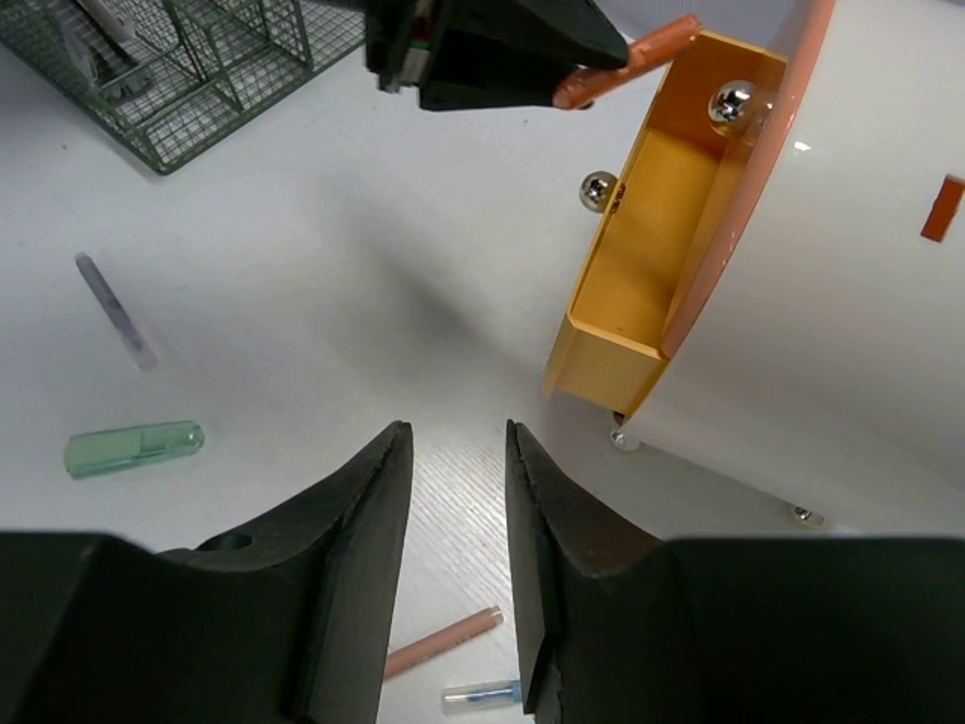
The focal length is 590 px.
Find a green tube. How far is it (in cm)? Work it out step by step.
Pixel: (95, 453)
Endpoints: (63, 459), (203, 434)
Size in pixels = sqrt((203 - 63)^2 + (459 - 434)^2) = 142 px
True size ≈ 8.8 cm
Depth = focal length * true size / size in pixels = 590 * 8.8 / 142 = 36.6 cm
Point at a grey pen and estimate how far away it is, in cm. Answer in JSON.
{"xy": [88, 270], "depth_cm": 45.5}
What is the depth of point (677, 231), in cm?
34.9
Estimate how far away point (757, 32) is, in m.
0.53
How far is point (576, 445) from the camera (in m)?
0.41
